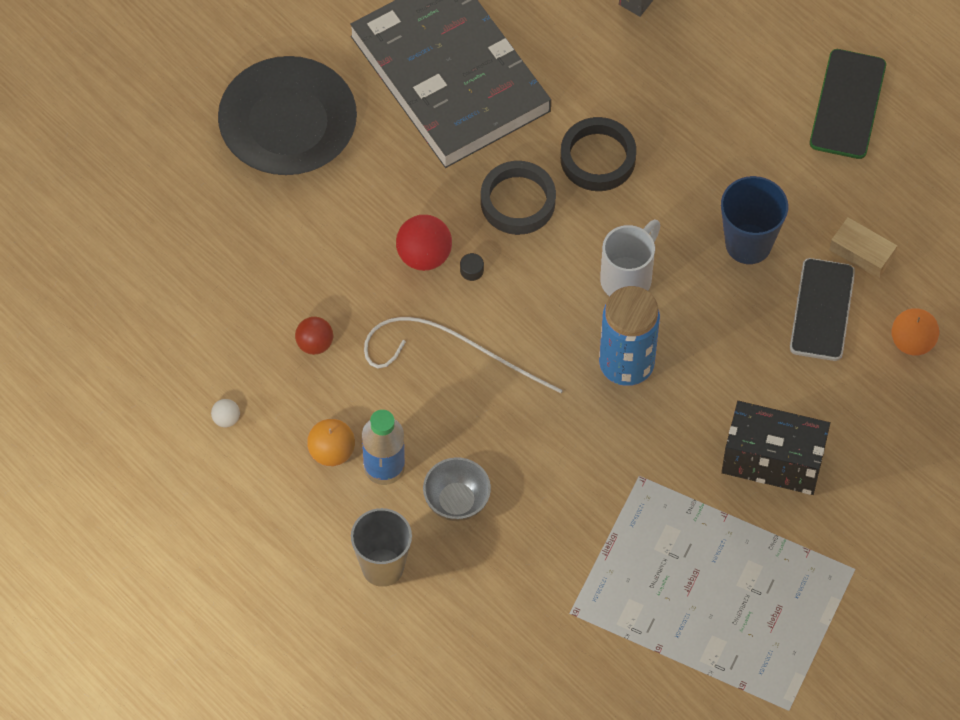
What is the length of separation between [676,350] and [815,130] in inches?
14.93

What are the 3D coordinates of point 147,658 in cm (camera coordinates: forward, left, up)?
(424.8, 41.0, -36.8)

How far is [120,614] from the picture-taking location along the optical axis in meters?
4.27

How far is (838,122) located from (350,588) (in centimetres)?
92.9

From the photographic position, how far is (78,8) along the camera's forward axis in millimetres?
4680

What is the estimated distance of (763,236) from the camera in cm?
441.6

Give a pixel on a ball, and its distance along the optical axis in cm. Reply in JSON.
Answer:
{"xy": [314, 335], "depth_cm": 440.1}

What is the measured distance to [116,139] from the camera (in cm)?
458.6

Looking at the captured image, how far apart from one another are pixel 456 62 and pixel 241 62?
0.959 ft

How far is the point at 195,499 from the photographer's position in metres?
4.35

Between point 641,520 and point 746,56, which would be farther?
point 746,56

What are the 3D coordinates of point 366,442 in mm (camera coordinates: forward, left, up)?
(4277, 141, -102)

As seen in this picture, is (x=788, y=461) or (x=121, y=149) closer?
(x=788, y=461)

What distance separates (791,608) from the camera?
4.28 meters

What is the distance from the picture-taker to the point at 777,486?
14.296 ft

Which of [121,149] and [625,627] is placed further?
[121,149]

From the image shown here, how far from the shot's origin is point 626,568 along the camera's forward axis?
169.54 inches

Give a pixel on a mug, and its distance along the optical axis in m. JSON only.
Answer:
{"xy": [628, 257], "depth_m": 4.504}

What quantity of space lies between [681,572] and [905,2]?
908 mm
